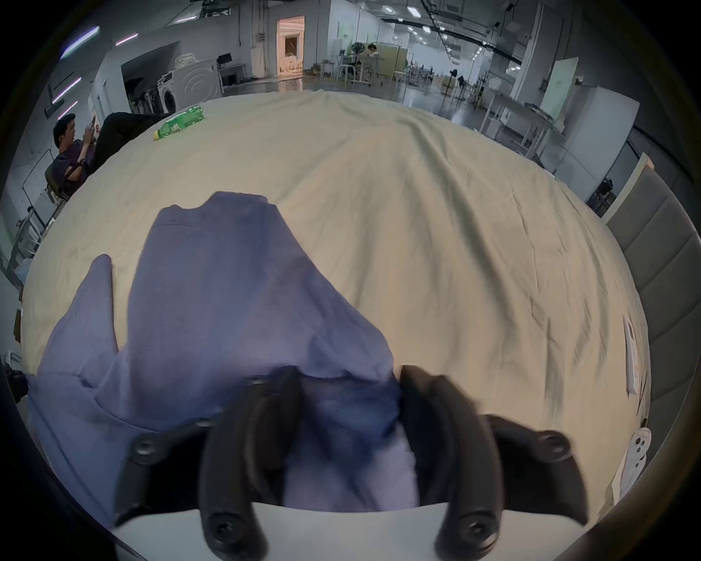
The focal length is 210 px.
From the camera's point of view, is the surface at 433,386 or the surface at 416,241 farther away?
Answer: The surface at 416,241 is the farther one.
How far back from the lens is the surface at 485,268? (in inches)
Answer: 6.3 inches, roughly.
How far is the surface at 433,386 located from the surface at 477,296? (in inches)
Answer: I'd say 3.9 inches.
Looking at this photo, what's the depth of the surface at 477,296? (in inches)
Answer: 5.7 inches or so.
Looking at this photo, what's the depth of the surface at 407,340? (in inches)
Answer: Somewhere near 4.9 inches.
